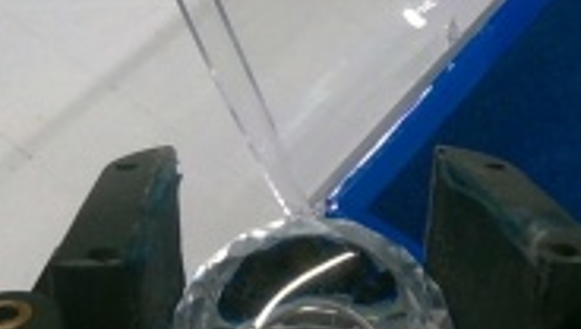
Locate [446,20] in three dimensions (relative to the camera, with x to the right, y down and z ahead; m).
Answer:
(0.044, -0.040, 0.204)

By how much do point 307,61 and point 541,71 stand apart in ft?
0.201

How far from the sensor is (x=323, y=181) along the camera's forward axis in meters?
0.156

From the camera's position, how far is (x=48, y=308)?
75 mm

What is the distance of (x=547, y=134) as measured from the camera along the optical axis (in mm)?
161

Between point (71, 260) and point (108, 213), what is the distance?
0.040ft

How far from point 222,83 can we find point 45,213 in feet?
0.193

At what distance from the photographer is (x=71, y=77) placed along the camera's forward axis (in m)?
0.194

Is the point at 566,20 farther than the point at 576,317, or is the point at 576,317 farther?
the point at 566,20

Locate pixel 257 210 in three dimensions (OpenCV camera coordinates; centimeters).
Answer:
(-0.8, 1.1, 16.7)

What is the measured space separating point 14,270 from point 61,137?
4.0 centimetres

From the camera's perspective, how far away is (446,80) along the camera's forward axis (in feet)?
0.551

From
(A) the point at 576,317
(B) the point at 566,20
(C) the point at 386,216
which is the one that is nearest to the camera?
(A) the point at 576,317

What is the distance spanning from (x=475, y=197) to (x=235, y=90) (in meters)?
0.107

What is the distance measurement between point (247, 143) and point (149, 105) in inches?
1.18

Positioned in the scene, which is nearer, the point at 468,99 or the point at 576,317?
the point at 576,317

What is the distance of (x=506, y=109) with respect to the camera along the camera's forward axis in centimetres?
16.5

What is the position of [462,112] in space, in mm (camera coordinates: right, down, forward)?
(40, -12, 164)

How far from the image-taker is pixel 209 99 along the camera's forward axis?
0.618 ft

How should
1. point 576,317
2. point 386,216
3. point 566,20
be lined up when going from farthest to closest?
point 566,20 > point 386,216 > point 576,317

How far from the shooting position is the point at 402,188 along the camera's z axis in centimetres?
15.3

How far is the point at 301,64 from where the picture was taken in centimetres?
19.5

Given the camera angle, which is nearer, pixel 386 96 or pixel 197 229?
pixel 197 229
